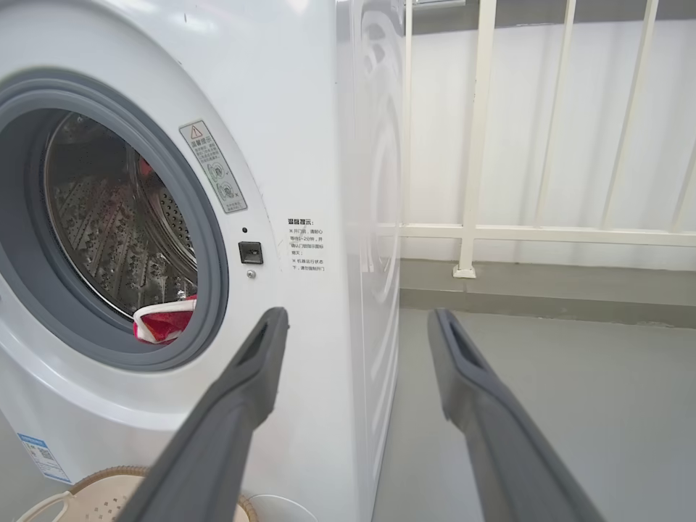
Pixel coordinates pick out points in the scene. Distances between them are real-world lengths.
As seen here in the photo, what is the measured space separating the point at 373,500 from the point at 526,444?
0.568 meters

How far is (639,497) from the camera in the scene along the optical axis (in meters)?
0.539

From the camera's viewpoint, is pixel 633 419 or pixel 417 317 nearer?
pixel 633 419

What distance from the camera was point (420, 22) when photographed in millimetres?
1081

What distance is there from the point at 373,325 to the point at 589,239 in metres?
1.006

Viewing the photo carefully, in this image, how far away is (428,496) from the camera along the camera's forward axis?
0.570 meters

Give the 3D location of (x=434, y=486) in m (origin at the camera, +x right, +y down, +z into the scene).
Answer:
(0.151, 0.393, 0.588)

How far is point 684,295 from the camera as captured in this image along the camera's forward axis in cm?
102.4

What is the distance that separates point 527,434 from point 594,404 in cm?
89.1

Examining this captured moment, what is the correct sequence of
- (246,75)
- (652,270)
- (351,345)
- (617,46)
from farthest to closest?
(652,270) → (617,46) → (351,345) → (246,75)

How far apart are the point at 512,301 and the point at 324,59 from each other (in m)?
1.045

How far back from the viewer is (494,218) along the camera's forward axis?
47.88 inches

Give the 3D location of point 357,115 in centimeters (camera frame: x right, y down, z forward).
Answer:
(0.7, -12.1, 30.6)

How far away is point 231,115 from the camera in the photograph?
0.279 metres

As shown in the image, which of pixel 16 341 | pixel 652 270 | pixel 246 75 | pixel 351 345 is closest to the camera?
pixel 246 75

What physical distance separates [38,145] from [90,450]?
1.440 ft

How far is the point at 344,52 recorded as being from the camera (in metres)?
0.264

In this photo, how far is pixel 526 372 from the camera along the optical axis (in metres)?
0.861

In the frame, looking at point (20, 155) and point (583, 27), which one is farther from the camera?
point (583, 27)

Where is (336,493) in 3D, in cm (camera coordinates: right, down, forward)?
(-1.5, 28.5, 41.2)

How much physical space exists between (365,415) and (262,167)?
291 millimetres

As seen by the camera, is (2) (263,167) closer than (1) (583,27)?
Yes

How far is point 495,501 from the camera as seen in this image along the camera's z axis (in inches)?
2.40
